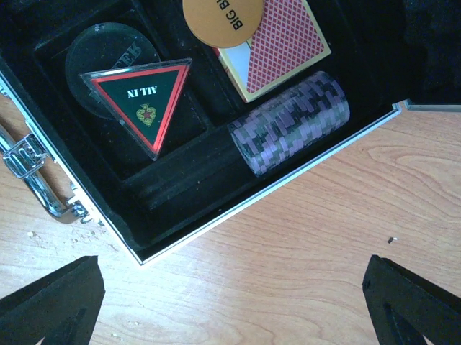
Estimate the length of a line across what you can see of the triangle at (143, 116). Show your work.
Real size ≈ 5.5 cm
Edge pixels: (136, 67), (148, 151)
Size in the image = √((148 − 136)² + (151 − 67)²) = 85 px
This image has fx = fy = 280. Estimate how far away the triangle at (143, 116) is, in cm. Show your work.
Distance = focal length × real size ÷ size in the image = 280 × 5.5 ÷ 85 = 18.1 cm
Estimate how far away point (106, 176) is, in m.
0.182
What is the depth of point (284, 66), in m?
0.182
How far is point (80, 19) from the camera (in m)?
0.173
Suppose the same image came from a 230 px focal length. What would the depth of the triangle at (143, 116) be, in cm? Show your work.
Distance = focal length × real size ÷ size in the image = 230 × 5.5 ÷ 85 = 14.9 cm
